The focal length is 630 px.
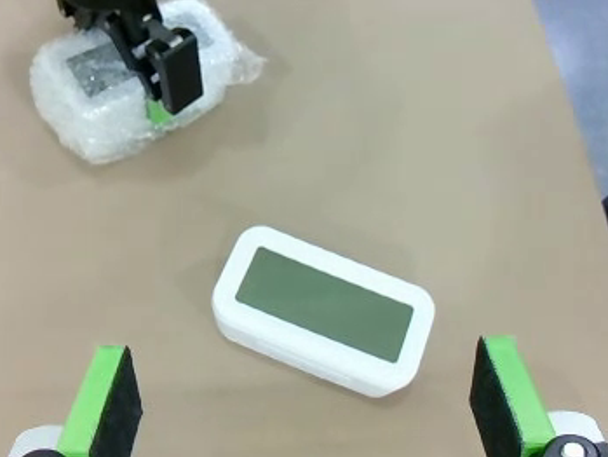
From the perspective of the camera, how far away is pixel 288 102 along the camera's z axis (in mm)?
511

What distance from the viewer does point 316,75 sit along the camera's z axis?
52.5 centimetres

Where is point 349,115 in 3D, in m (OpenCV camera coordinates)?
(0.037, -0.091, 0.512)

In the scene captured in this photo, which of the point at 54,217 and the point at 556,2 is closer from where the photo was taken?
the point at 54,217

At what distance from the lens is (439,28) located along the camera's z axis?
0.563 metres

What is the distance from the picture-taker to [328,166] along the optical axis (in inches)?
19.31

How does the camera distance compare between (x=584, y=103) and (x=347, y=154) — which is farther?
(x=584, y=103)

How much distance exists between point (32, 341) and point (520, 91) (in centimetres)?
45.3

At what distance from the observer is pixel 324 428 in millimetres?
410

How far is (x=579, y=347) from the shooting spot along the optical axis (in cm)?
44.8

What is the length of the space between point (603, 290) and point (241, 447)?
30.3cm

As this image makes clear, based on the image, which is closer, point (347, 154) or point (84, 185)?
point (84, 185)

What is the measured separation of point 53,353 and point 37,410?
0.042m

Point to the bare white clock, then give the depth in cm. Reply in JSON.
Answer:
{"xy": [324, 307], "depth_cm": 39.6}

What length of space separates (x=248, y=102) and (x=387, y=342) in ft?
0.758

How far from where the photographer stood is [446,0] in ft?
1.899

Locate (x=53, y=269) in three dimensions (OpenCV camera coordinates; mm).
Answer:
(-180, 32, 434)

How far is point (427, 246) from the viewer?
0.472 metres
